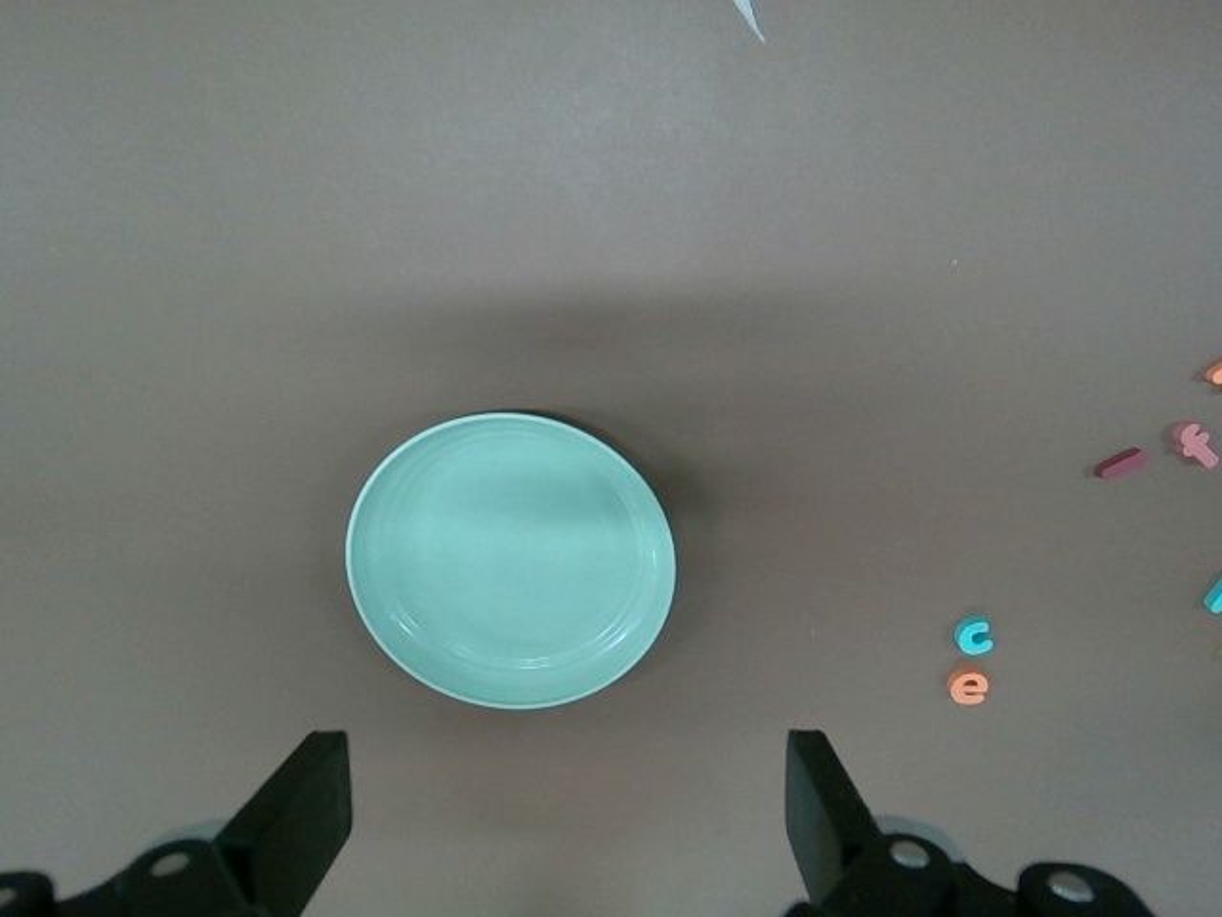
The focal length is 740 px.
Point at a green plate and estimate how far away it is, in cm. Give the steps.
Position in the image: (510, 549)
Edges: (348, 560), (674, 560)
Span in pixels = 674 - 348 = 326 px
Real span ≈ 19.7 cm
Depth = focal length · real span / span in pixels = 740 · 19.7 / 326 = 44.7 cm
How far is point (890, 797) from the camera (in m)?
0.538
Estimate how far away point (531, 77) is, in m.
0.381
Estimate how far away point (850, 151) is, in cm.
39.3
